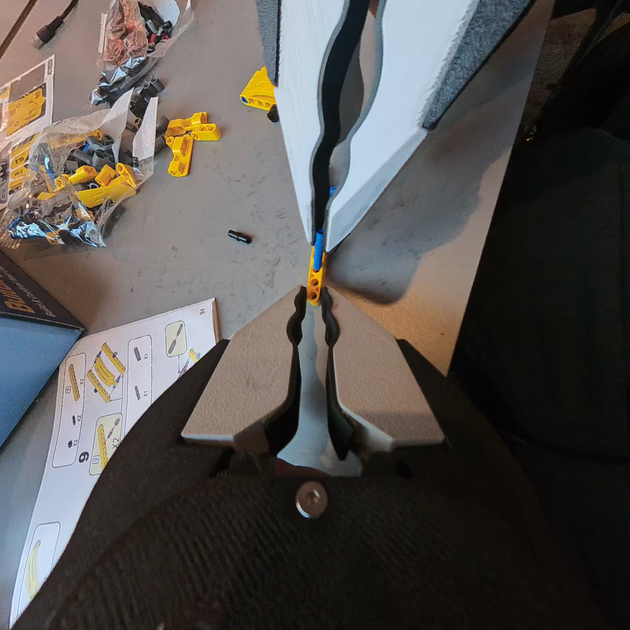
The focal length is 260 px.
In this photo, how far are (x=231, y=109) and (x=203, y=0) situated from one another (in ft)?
0.49

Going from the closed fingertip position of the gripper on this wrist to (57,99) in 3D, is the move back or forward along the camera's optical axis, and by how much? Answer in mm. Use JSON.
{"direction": "forward", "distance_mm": 123}

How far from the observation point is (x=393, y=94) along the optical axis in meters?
0.09

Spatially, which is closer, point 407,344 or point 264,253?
point 407,344

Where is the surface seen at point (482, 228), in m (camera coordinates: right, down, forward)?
(0.089, -0.046, 0.141)

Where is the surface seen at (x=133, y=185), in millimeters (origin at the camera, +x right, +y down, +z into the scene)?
(-143, -102, 208)

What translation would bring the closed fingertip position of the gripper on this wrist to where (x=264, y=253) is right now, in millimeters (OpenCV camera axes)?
(-33, -25, 19)

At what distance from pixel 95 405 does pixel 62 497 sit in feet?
0.17

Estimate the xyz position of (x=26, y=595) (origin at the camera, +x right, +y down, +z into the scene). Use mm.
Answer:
(-153, 148, 140)

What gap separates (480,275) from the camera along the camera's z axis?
236 mm

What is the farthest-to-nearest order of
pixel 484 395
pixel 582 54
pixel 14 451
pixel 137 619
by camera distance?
pixel 582 54
pixel 484 395
pixel 14 451
pixel 137 619

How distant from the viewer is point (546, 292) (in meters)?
0.20

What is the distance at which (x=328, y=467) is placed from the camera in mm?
133

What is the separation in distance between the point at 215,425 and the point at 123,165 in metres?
0.24

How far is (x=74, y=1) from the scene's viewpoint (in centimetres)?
31.2

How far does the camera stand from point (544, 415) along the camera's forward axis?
0.677 ft

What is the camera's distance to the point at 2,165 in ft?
0.89

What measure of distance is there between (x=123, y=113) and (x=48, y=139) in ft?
0.21

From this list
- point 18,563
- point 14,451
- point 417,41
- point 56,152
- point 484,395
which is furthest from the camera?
point 484,395

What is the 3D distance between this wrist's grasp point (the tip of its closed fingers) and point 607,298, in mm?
208

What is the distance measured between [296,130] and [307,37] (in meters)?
0.03

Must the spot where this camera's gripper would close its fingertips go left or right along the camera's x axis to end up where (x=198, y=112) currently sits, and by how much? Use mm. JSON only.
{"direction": "left", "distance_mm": 96}

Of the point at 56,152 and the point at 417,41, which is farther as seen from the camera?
the point at 56,152

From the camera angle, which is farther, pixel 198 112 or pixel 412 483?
pixel 198 112

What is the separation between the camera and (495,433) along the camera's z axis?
0.07 meters

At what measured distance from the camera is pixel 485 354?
0.24m

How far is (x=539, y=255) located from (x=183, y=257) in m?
0.27
